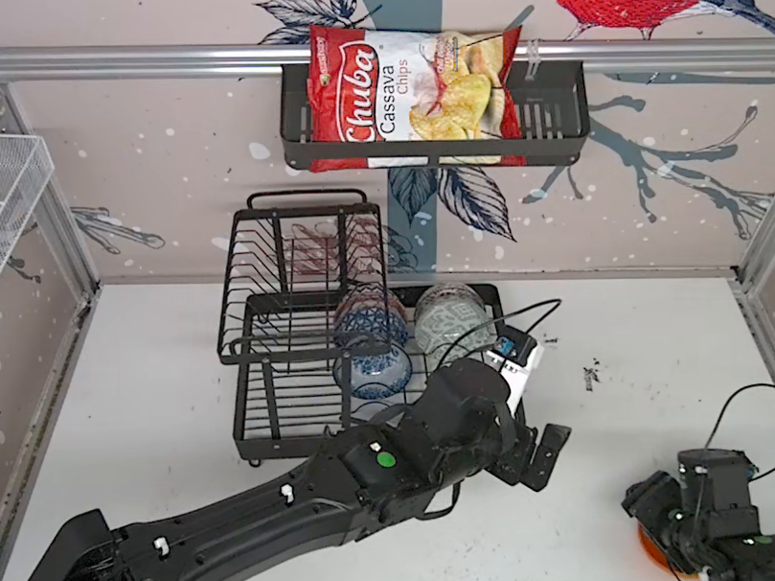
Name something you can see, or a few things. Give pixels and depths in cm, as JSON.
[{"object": "red cassava chips bag", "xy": [367, 84], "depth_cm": 90.8}]
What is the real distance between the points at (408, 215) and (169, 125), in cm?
41.5
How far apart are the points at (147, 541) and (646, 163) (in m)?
0.99
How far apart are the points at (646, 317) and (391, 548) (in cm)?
63.2
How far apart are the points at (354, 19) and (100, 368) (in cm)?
67.0
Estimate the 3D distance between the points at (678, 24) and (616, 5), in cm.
9.4
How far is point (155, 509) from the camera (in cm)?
95.9
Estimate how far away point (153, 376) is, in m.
1.11
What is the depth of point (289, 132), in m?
0.95
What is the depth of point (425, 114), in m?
0.91
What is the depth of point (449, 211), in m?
1.21
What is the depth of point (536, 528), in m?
0.94
